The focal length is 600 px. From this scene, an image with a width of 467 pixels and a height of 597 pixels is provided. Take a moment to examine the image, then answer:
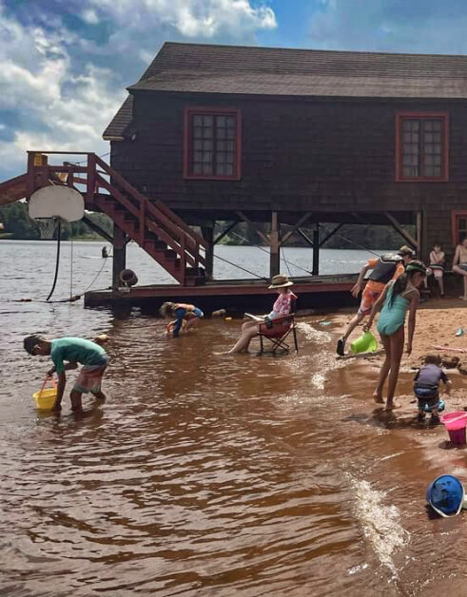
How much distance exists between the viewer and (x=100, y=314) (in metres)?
18.1

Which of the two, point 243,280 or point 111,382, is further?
point 243,280

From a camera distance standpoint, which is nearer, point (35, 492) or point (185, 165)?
point (35, 492)

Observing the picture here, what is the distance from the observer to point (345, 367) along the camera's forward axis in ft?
30.8

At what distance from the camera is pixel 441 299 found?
17.8 metres

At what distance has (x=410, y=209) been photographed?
1903cm

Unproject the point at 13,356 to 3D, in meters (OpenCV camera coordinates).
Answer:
(-4.14, 1.09, 11.36)

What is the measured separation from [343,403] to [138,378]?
3.30 m

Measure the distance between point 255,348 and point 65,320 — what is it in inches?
286

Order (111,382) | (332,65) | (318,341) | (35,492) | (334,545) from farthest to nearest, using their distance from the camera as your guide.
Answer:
(332,65)
(318,341)
(111,382)
(35,492)
(334,545)

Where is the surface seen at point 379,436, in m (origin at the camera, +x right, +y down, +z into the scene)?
(1.42, 1.35, 5.87)

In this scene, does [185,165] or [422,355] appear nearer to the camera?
[422,355]

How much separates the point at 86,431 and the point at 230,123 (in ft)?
46.6

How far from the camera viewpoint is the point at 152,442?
5.99m

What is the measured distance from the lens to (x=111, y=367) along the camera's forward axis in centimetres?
998

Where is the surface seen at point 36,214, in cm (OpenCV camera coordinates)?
(-541, -231, 1656)

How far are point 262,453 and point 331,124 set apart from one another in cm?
1523

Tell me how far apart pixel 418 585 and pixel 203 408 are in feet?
14.0

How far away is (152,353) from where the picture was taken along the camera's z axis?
11391 mm

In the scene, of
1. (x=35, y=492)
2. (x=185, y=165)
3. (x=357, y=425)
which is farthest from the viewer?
(x=185, y=165)

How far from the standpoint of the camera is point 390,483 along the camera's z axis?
185 inches

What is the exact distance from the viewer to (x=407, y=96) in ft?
60.5

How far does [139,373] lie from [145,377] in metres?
0.39
